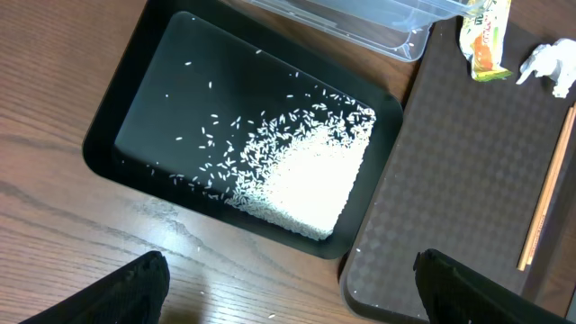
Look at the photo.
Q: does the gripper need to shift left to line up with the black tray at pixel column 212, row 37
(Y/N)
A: Y
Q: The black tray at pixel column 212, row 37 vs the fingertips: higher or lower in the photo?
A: higher
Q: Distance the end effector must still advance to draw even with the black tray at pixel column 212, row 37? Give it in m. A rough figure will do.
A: ~0.26 meters
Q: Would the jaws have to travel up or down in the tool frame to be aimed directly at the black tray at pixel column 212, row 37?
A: up
